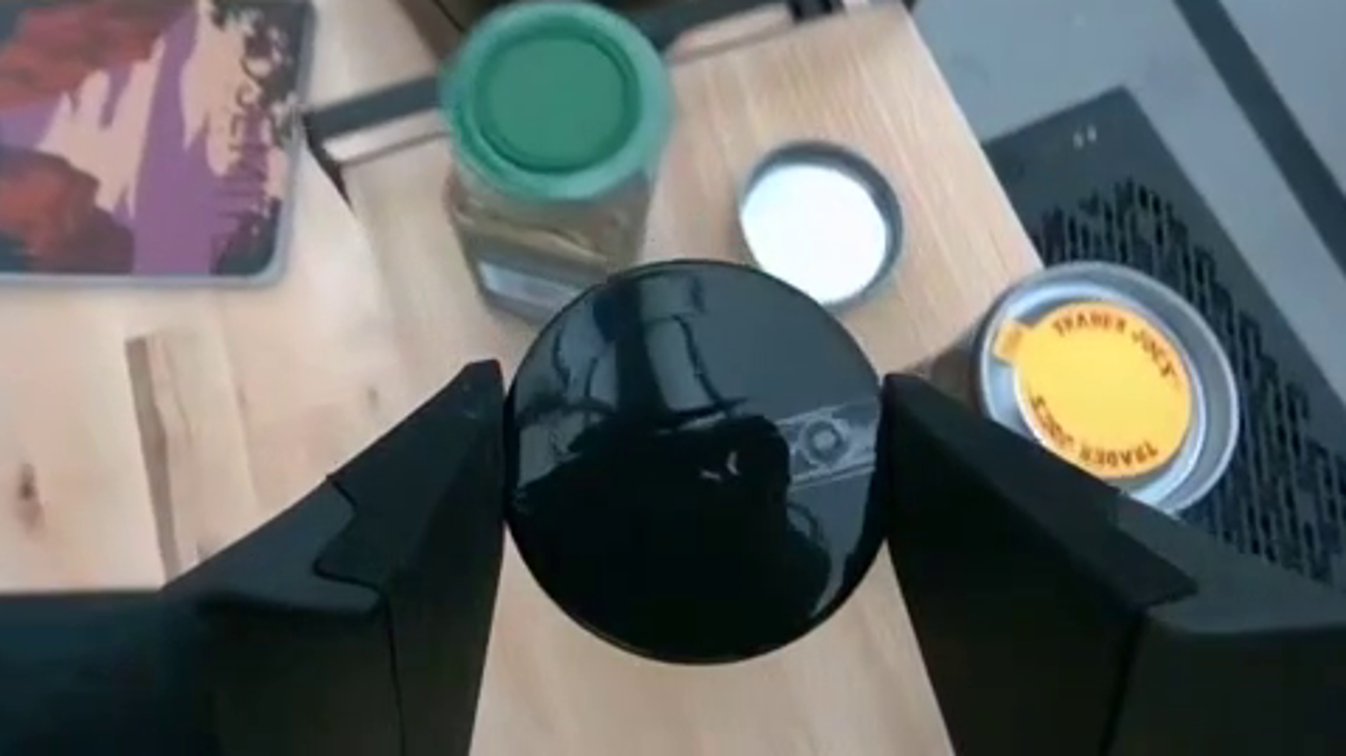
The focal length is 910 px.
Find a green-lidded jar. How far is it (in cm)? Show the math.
Position in the image: (554, 85)
Edge pixels: (454, 165), (661, 153)
Size in pixels = √((661 − 454)² + (165 − 153)²) = 207 px
Actual size ≈ 3.9 cm
Depth = focal length × actual size ÷ size in pixels = 910 × 3.9 ÷ 207 = 17.1 cm
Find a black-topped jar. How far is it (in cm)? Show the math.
Position in the image: (698, 386)
Edge pixels: (689, 262), (697, 661)
Size in pixels = √((697 − 689)² + (661 − 262)²) = 399 px
Actual size ≈ 4.3 cm
Depth = focal length × actual size ÷ size in pixels = 910 × 4.3 ÷ 399 = 9.8 cm
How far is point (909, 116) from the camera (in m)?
0.296
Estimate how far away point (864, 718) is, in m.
0.239
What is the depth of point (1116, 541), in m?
0.067
